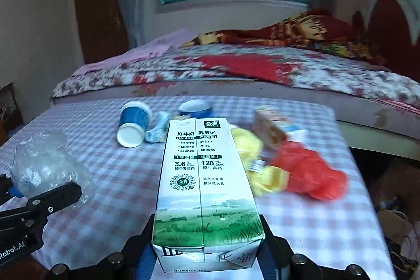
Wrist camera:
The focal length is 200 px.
the milk carton at pixel x=203, y=185 physical width: 5.3cm.
